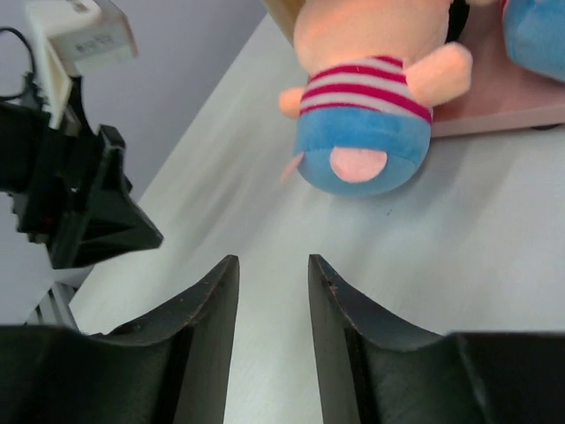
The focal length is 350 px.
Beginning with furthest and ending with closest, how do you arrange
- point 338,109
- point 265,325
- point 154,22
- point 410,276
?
1. point 154,22
2. point 265,325
3. point 410,276
4. point 338,109

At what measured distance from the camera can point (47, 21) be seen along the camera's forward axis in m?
0.18

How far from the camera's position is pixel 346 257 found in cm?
24.7

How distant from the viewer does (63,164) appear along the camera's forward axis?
21.4 centimetres

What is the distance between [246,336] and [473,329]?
0.16 m

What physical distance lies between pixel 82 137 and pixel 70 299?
36.8cm

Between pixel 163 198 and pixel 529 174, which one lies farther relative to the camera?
pixel 163 198

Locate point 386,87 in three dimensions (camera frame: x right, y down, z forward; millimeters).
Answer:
(55, -67, 182)

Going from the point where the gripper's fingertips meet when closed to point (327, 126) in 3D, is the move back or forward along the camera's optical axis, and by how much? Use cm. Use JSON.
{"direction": "forward", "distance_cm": 4.3}

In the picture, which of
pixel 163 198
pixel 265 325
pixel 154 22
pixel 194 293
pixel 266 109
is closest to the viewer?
pixel 194 293

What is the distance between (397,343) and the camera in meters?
0.06

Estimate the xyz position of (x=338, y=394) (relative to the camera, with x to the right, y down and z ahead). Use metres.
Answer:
(0.013, 0.042, 0.080)

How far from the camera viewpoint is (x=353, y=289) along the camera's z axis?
10.5 cm

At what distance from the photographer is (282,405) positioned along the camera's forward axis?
0.22m

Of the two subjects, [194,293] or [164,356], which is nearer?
[164,356]

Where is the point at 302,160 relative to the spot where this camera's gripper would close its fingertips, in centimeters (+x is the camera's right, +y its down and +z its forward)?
(1.6, -5.3, 6.0)

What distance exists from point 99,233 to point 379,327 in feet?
0.74

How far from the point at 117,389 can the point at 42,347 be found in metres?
0.01

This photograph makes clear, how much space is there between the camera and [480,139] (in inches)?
8.99

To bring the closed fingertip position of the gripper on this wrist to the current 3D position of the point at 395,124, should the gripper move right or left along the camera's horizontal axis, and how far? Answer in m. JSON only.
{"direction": "right", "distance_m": 0.063}

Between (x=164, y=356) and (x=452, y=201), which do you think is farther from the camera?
(x=452, y=201)

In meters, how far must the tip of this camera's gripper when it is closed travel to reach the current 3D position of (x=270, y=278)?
0.13

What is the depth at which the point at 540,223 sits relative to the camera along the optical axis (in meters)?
0.19

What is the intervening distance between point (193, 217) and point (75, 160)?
175mm

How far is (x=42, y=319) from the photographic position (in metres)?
0.49

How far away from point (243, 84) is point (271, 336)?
33.6 centimetres

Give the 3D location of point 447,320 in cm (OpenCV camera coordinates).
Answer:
(9.2, 5.9, 19.1)
